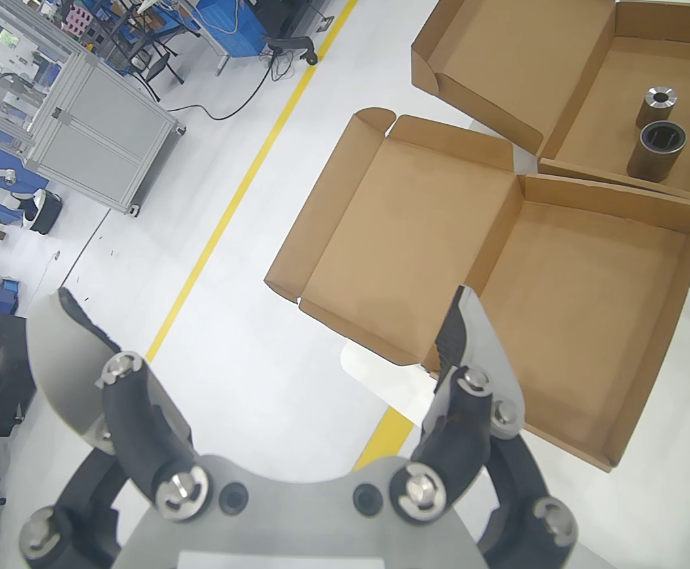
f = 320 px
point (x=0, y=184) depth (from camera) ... 2758 millimeters
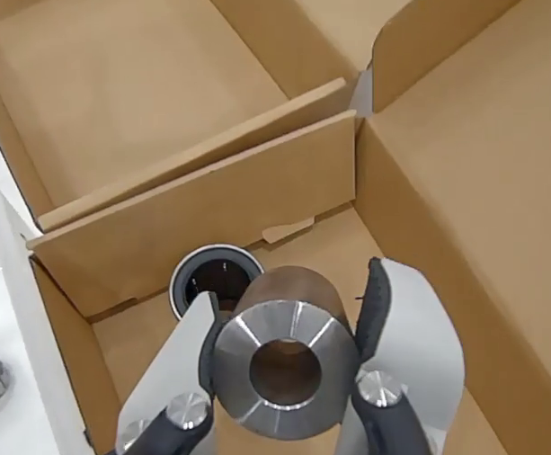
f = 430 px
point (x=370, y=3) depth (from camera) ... 293 millimeters
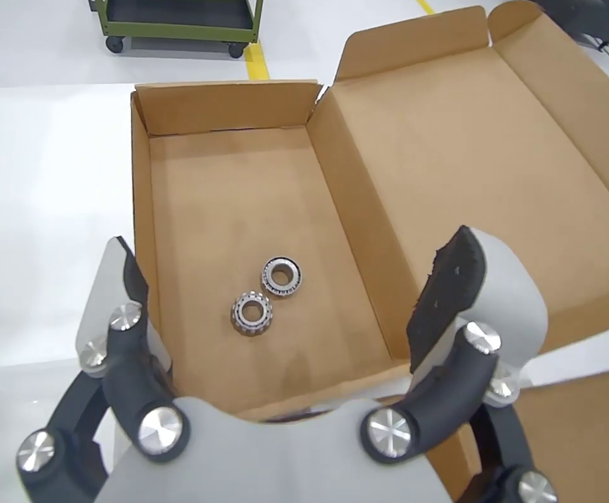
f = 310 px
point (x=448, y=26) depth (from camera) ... 311 millimeters
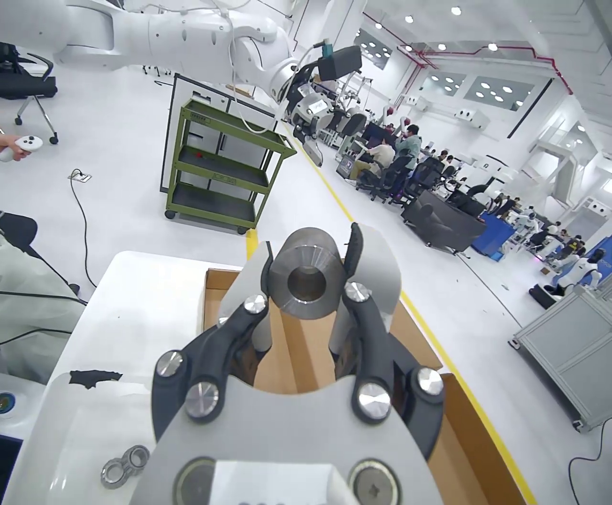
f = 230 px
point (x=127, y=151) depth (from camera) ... 2006 millimeters
